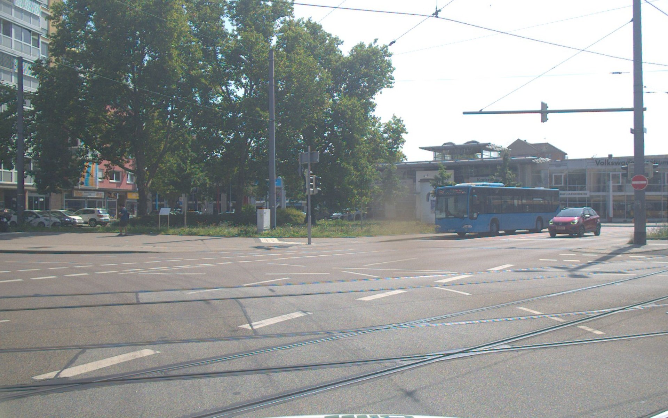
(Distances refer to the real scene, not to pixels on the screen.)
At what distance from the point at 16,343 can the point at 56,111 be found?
42155 mm

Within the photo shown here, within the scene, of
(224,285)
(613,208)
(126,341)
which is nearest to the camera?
(126,341)

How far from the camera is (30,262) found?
16283 mm

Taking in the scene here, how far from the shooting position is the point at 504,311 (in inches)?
331

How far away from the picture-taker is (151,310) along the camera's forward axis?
28.3 feet

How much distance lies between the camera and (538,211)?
37.4 meters

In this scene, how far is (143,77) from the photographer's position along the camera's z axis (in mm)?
38473

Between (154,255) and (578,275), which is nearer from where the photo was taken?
(578,275)

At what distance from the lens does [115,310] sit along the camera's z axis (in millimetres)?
8600

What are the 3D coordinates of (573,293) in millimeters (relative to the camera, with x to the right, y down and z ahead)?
(4209, 1510, 10108)

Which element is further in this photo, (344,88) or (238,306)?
(344,88)

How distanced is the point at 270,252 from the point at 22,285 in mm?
10487

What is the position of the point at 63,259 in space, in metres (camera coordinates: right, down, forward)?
(-8.46, 1.58, 17.25)

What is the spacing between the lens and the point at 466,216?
1253 inches

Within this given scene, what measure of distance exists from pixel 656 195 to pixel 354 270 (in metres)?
68.1

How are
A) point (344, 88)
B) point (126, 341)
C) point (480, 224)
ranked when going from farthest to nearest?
point (344, 88), point (480, 224), point (126, 341)

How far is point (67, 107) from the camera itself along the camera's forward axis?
1539 inches

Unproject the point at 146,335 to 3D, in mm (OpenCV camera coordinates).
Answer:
(-2380, 1524, 6922)

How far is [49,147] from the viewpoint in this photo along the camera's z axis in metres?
38.5

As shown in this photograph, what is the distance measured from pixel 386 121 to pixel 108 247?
3559 cm

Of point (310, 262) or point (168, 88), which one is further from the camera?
point (168, 88)

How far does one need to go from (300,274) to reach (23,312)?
6041mm

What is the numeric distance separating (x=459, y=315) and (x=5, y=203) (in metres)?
51.0
